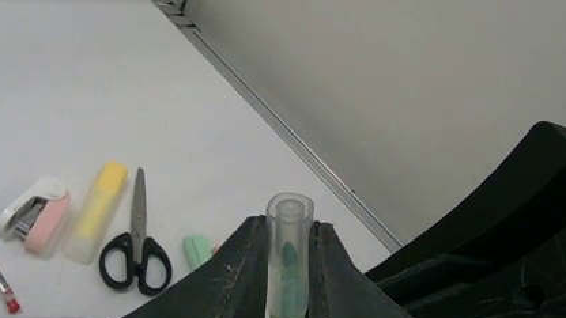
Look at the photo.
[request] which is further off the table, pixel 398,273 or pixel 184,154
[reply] Pixel 398,273
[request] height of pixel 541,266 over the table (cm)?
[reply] 32.2 cm
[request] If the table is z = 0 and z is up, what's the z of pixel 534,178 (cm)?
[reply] 33.4 cm
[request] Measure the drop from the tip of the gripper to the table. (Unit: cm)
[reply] 29.4 cm
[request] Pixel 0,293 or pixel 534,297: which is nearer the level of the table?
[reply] Pixel 0,293
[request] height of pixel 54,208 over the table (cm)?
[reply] 2.2 cm
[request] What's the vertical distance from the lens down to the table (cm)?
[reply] 38.8 cm
